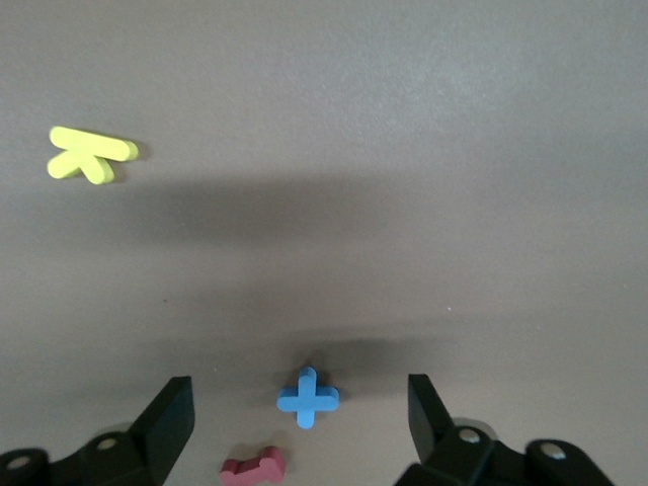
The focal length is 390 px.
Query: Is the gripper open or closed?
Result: The gripper is open, with its two black fingers apart.
Query: Before grasping the dark red letter at <254, 467>, should you move the gripper right?
Result: No
Query: Robot self-check: advance 30 mm in gripper direction; still short of the yellow letter at <87, 158>?
Result: No
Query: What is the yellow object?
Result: It looks like a toy letter K lying on its side.
Query: Could you tell me how far to the left or right the small blue plus-shaped letter at <309, 398> is from the fingers? Report lengths in millimeters. A rough figure will do. Positive means right.
Result: +3
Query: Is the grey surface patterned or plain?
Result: The grey surface is plain, with soft shadows across it.
Query: For the next grasp on the yellow letter at <87, 158>, shift left or shift right?
Result: left
